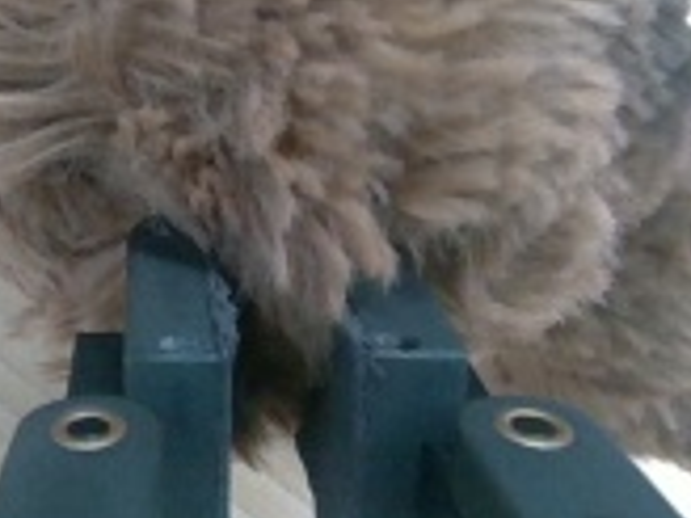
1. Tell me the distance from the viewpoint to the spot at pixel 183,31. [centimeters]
roughly 8.5 centimetres
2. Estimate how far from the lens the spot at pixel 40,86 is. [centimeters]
roughly 8.8 centimetres
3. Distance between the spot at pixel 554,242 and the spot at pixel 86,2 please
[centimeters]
roughly 5.2 centimetres
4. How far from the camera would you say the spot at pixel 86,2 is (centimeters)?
roughly 8.6 centimetres
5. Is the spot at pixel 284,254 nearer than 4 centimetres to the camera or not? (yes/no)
no
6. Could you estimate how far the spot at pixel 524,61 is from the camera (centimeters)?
roughly 9.0 centimetres
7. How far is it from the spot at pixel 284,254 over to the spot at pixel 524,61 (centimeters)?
roughly 2.9 centimetres
